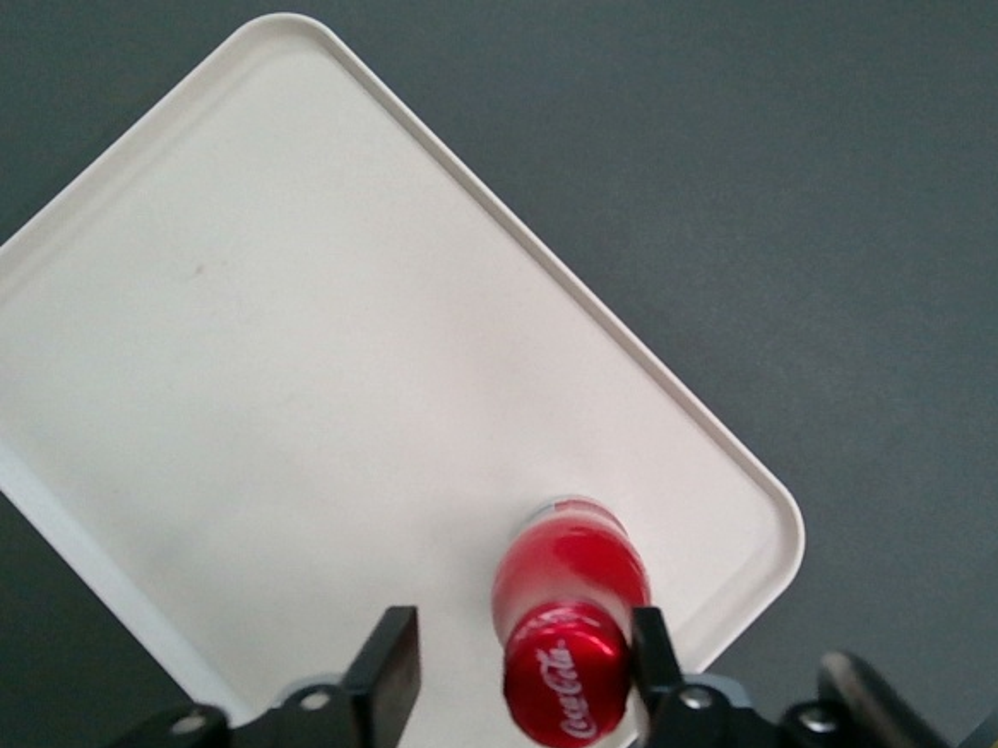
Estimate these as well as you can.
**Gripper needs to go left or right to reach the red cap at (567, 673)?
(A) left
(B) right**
(B)

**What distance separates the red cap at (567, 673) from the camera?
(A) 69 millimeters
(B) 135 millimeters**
(B)

